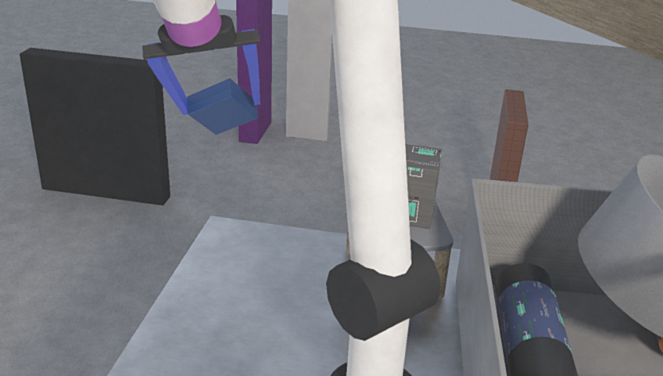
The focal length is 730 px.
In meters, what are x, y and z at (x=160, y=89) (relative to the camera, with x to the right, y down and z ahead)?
(-0.644, -0.370, 2.740)

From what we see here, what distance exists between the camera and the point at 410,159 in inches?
39.20

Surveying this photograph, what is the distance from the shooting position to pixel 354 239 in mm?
714

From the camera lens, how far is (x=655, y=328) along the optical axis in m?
0.798

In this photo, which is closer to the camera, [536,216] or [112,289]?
[536,216]

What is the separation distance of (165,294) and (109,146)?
196.5 cm

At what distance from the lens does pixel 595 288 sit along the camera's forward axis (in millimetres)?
1040

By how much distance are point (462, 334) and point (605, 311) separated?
22.6 centimetres

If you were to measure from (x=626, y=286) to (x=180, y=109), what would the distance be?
0.560 meters

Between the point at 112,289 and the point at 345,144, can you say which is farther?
the point at 112,289

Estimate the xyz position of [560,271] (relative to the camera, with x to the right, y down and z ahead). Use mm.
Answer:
(325, 118, 1032)

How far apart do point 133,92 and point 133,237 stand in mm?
539

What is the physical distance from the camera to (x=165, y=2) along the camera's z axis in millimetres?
710

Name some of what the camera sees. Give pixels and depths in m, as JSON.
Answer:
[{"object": "box", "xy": [222, 106], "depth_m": 0.901}]

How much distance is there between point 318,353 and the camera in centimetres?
91.4

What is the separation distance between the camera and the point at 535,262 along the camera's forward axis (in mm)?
1029

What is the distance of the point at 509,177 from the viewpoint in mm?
2615

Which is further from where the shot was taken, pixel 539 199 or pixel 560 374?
pixel 539 199
